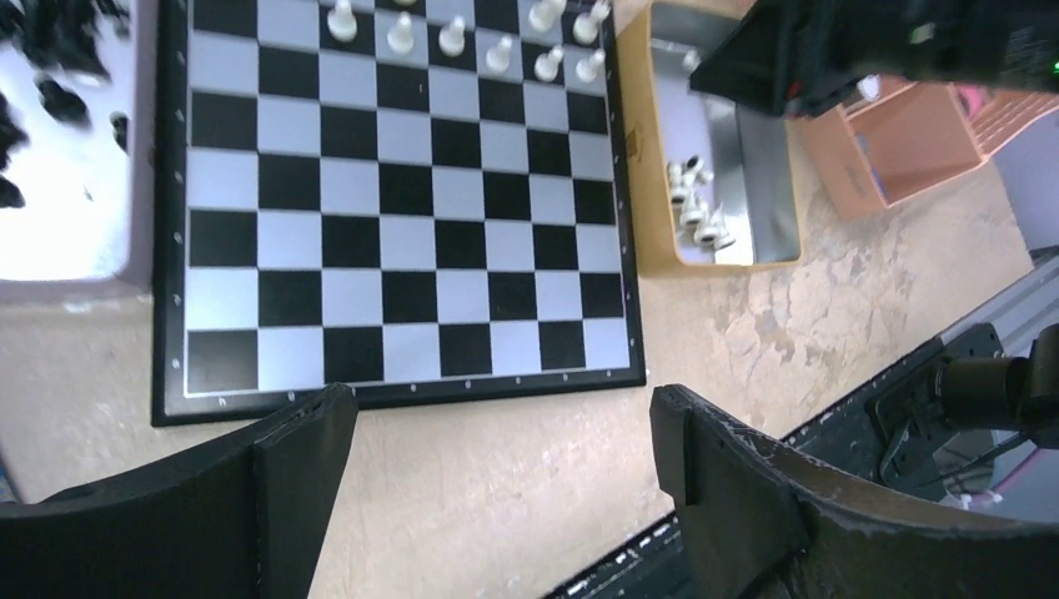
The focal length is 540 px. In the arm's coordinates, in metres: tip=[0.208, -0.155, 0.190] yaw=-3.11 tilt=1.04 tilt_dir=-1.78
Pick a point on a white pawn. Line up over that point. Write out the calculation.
White pawn: pixel (586, 31)
Spot straight below the gripper: (408, 392)
Gap right in the image ≈ 0.111 m
Gap up in the image ≈ 0.249 m
Image right, in the arm's axes = (cos(yaw), sin(yaw)) = (cos(-3.11), sin(-3.11)) = (-1.000, -0.032)
Image up, in the arm's axes = (-sin(yaw), cos(yaw)) = (0.032, -1.000)
Move = gap right · image right + gap up · image up = 0.111 · (-1.000, -0.032) + 0.249 · (0.032, -1.000) = (-0.103, -0.253) m
Goal = tip + move = (0.208, -0.155) + (-0.103, -0.253) = (0.105, -0.408) m
Distance to move = √((-0.103)² + (-0.253)²) = 0.273 m
Lined up to begin with (within 0.02 m)? 0.273 ≥ 0.02, so no
